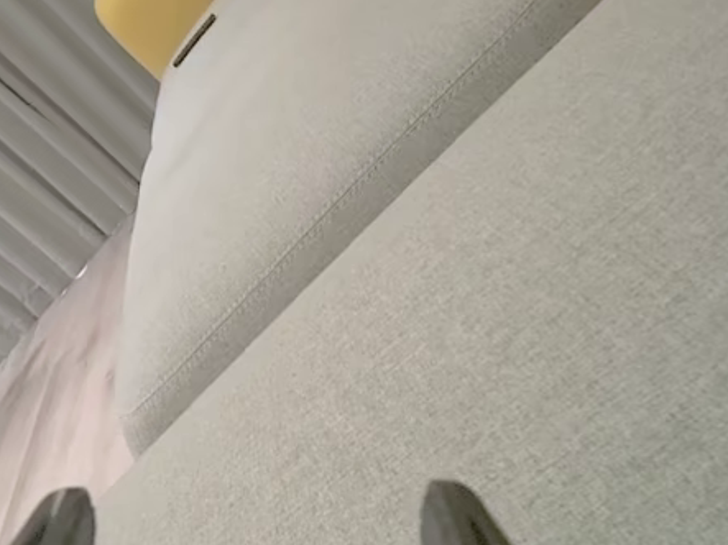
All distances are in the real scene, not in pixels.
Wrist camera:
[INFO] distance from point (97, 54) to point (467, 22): 336 cm
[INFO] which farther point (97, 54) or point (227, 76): point (97, 54)
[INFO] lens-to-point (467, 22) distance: 69 cm
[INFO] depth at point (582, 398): 23 cm
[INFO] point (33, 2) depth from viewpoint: 358 cm
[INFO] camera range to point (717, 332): 22 cm
